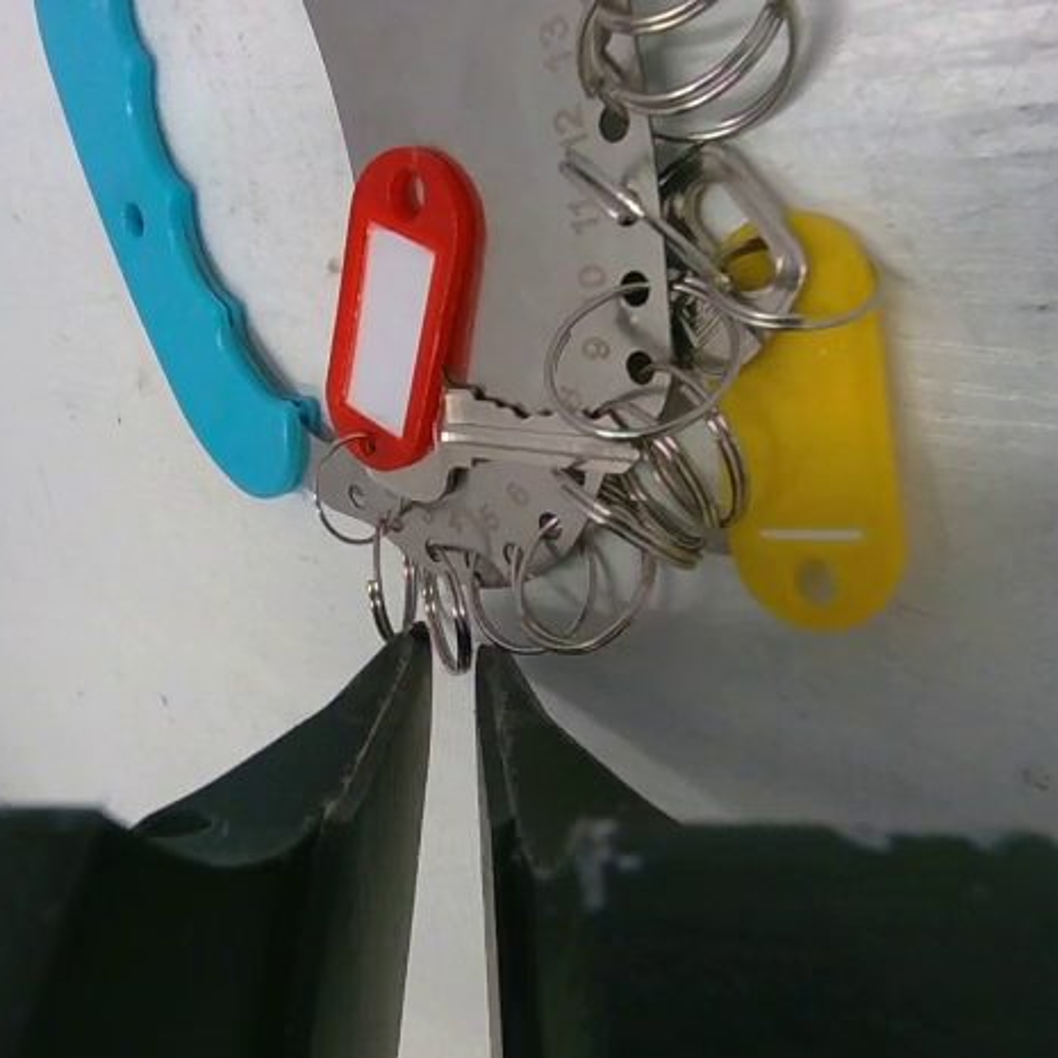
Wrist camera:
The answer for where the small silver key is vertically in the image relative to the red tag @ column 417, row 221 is down.
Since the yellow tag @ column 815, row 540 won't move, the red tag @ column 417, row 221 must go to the right in the image to meet it.
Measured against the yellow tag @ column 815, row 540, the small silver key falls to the left in the image.
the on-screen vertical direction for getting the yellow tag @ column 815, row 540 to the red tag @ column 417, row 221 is up
